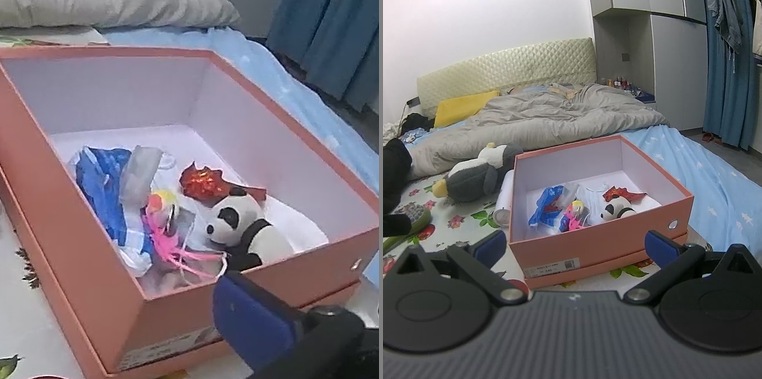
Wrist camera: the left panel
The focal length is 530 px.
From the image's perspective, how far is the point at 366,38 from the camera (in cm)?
228.6

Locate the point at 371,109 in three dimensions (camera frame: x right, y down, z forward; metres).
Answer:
(0.927, -0.373, 2.530)

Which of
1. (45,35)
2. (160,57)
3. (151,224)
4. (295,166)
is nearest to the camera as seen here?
(151,224)

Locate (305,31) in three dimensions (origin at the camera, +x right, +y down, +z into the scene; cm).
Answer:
(61.1, -76.6, 255.2)

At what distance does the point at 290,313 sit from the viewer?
109 millimetres

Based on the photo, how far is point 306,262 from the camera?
0.428 meters

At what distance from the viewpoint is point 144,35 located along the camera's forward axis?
3.109ft

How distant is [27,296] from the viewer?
436 mm

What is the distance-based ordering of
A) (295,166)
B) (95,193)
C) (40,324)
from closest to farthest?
(40,324)
(95,193)
(295,166)

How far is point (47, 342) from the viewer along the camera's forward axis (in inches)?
16.01

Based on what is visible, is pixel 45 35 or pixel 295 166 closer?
pixel 295 166

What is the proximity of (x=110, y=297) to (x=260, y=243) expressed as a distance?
207mm

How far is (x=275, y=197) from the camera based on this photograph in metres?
0.636

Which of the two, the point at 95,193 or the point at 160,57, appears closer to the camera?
the point at 95,193

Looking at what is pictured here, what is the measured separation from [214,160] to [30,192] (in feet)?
1.019

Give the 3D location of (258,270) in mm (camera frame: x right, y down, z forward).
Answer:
(52, 58, 382)

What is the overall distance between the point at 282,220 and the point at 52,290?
0.280 meters

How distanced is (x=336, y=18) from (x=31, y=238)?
2.215 meters

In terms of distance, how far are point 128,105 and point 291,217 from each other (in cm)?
24.8

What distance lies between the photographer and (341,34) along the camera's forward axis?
2.359m

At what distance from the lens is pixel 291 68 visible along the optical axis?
263.6 cm

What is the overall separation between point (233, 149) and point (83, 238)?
350 mm

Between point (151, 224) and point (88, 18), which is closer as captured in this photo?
point (151, 224)
